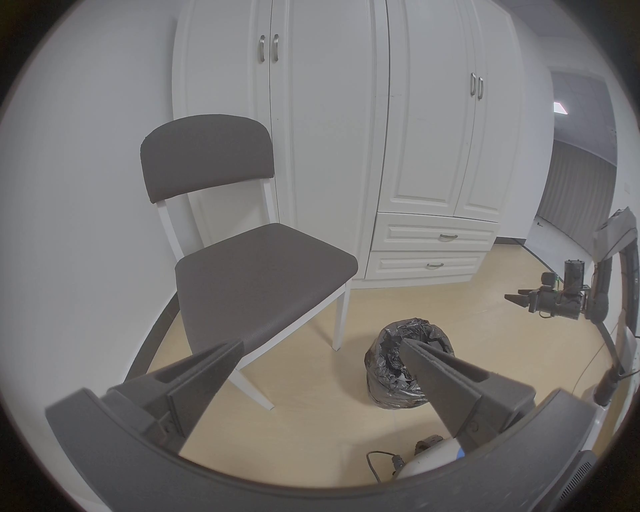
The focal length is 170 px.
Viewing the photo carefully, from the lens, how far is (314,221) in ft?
2.291

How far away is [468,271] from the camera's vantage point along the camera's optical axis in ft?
2.886

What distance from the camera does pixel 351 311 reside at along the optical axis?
81.3 cm

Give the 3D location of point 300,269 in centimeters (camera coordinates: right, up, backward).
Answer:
(-4.2, -2.9, -37.3)

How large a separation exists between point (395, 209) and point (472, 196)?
0.421m

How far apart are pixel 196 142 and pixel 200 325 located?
440mm

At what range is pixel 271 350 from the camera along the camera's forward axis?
63.5 centimetres

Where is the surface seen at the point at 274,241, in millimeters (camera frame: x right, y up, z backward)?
(-128, 43, -480)

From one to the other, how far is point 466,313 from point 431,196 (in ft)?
2.190

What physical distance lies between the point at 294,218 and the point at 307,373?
0.604 meters

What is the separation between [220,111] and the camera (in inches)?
17.26

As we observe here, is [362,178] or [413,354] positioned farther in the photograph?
[362,178]

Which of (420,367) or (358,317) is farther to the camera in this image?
(358,317)

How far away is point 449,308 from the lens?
783mm

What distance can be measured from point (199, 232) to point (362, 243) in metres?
0.807

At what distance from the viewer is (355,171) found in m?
0.588

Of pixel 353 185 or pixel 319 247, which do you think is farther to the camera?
pixel 353 185

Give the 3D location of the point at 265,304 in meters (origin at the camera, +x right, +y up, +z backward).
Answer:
(-0.095, -0.085, -0.290)

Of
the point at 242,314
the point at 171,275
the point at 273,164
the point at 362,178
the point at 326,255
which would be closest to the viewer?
the point at 242,314

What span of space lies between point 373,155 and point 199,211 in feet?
2.428

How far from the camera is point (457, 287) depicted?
0.910 meters

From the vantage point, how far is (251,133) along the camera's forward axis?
0.433 m

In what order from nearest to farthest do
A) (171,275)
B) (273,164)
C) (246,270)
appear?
(246,270) < (273,164) < (171,275)
